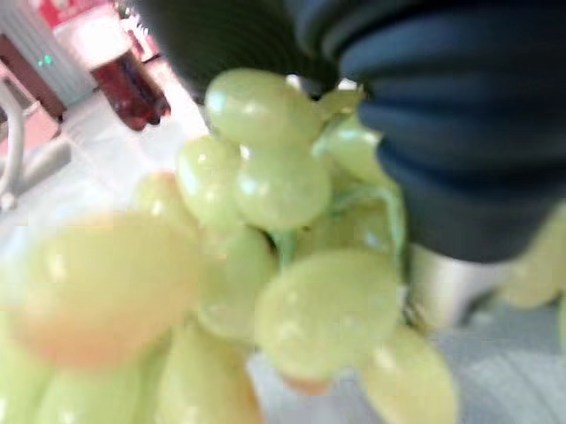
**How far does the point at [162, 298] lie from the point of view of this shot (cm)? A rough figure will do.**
7 centimeters

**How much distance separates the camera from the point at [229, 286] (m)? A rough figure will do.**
0.08 meters

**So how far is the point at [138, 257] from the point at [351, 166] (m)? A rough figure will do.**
0.06 meters

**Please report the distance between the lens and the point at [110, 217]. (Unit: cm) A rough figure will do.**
7 centimeters

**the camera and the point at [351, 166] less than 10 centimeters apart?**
yep

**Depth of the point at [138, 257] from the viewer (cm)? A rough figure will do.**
6 centimeters

